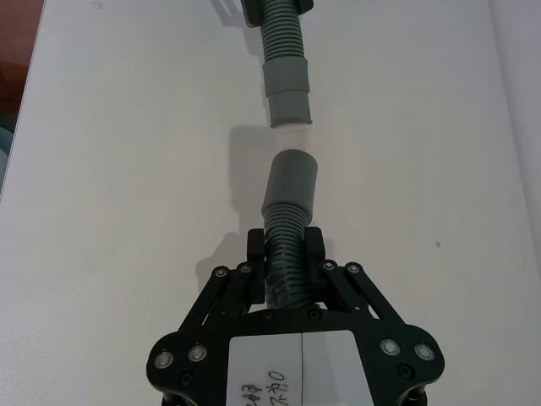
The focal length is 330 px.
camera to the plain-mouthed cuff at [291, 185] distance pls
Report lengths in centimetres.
17.5 centimetres.
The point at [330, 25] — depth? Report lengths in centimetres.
26.1 centimetres.
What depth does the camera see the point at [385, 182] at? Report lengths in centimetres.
Looks like 25.1 centimetres.
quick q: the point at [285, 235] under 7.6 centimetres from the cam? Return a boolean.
False
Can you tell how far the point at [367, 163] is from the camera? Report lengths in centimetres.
24.9 centimetres, roughly.
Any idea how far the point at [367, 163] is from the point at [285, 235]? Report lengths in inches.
I get 4.5 inches.
